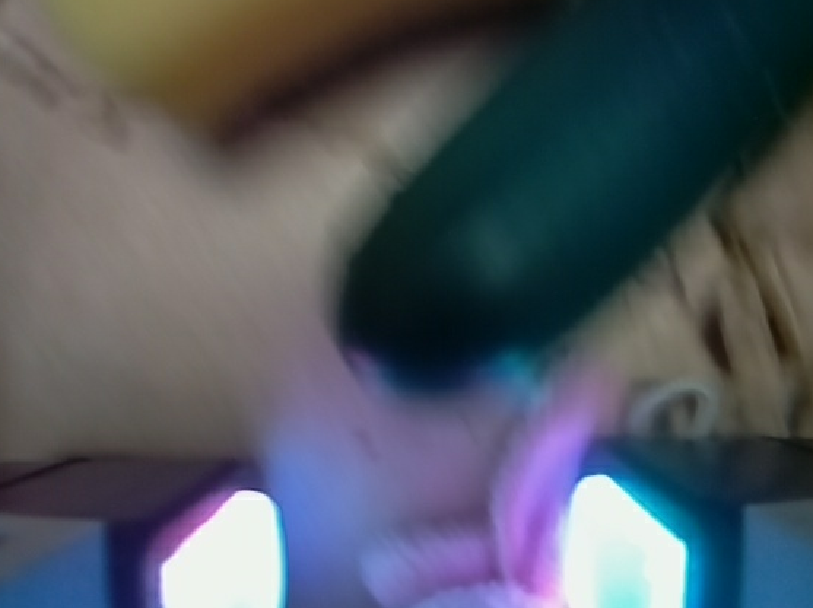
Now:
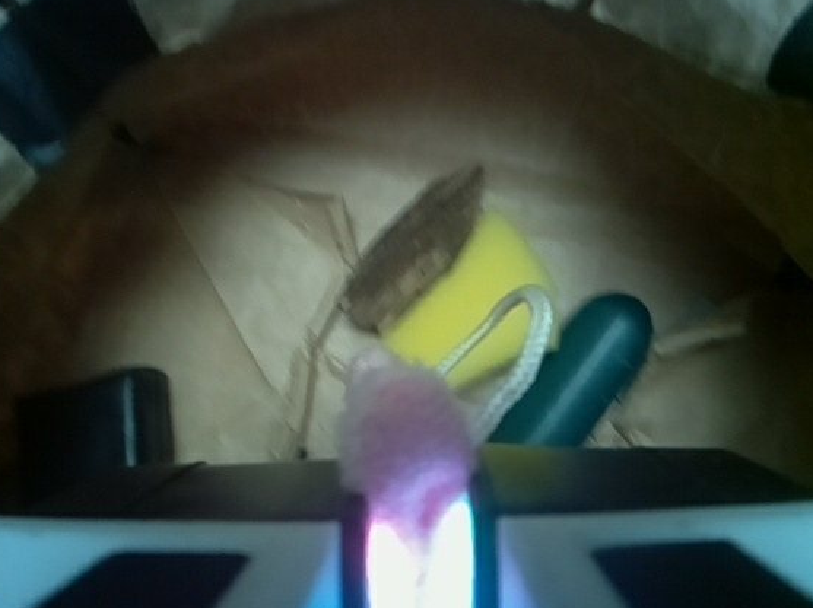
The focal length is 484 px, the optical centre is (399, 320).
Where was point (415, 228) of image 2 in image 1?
out of view
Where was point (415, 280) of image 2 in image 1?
out of view
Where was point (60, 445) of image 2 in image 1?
out of view
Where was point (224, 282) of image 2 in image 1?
out of view
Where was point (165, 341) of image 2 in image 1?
out of view
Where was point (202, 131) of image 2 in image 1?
out of view
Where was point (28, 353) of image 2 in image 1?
out of view
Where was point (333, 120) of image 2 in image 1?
out of view
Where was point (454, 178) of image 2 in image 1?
out of view
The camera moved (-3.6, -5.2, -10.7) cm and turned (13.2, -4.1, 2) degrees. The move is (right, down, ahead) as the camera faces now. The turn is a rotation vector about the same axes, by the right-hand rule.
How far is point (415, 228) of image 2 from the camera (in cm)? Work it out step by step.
Match in image 1: out of view, so can't triangulate
Estimated depth: about 15.7 cm
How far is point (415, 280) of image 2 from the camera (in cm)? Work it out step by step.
Match in image 1: out of view, so can't triangulate
Estimated depth: about 14.9 cm
